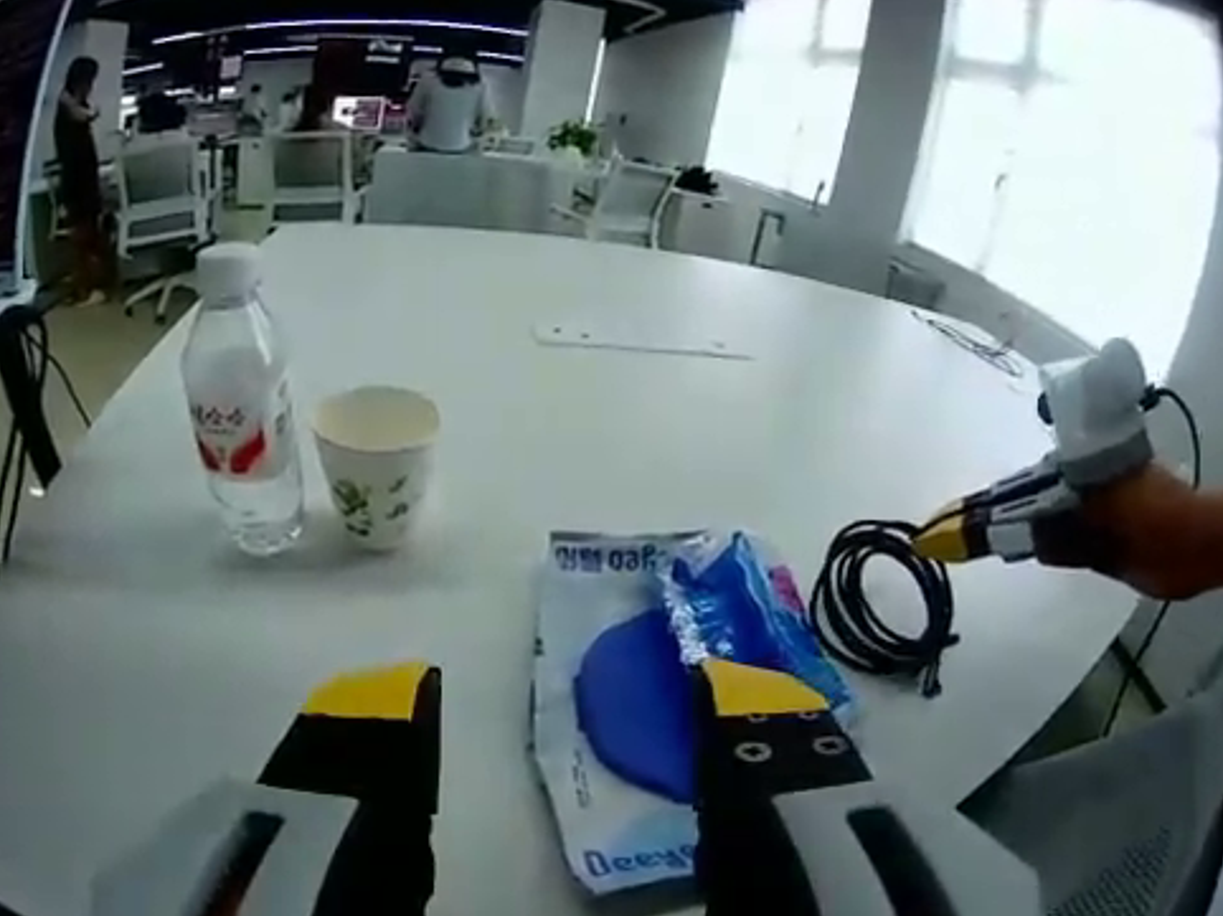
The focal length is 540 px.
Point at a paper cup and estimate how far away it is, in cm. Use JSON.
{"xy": [376, 463], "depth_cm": 26.3}
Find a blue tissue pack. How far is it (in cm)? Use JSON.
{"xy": [658, 696], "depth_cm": 24.0}
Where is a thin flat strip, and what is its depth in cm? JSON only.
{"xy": [643, 346], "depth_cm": 65.6}
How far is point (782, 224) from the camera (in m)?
3.149
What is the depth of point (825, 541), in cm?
38.3
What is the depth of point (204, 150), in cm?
240.8
